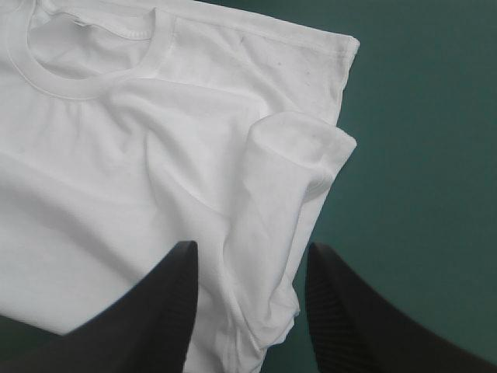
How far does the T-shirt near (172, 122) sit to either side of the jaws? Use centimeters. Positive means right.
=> -7.1
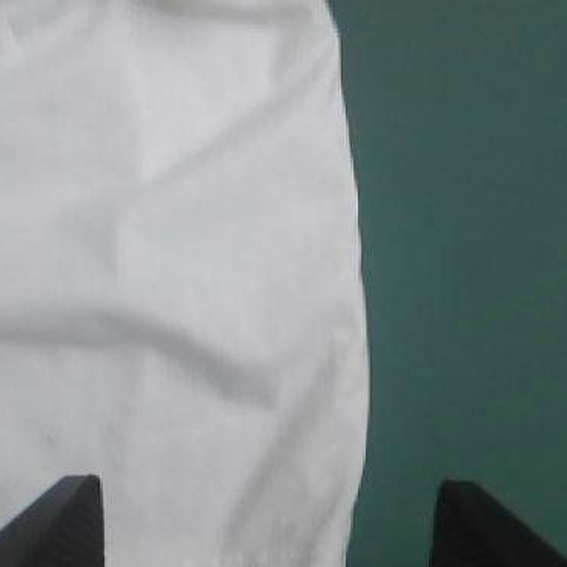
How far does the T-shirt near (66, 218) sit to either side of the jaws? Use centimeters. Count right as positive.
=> -7.8
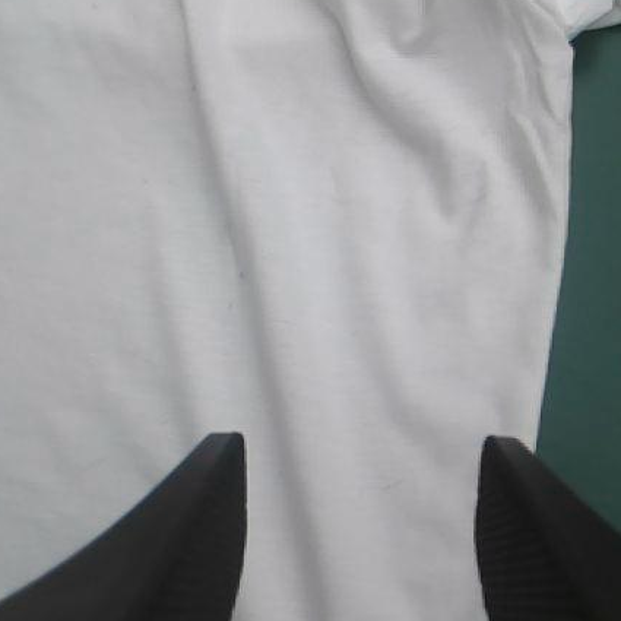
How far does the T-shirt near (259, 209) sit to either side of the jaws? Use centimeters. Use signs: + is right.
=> -4.4
